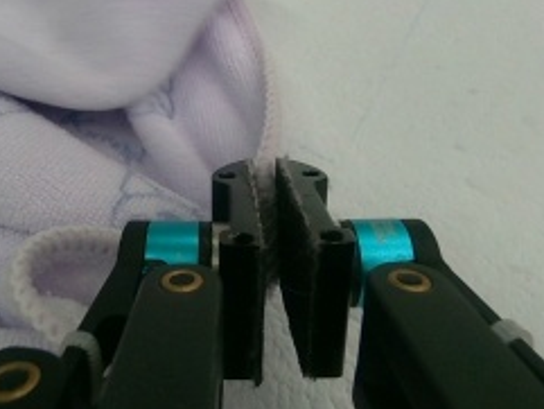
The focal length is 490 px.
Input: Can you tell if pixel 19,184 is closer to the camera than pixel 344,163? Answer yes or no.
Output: yes
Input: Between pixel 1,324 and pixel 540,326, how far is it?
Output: 12cm
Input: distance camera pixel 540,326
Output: 12cm
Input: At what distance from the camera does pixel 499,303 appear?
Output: 13cm
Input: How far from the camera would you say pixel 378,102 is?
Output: 15cm
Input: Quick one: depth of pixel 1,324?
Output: 9cm
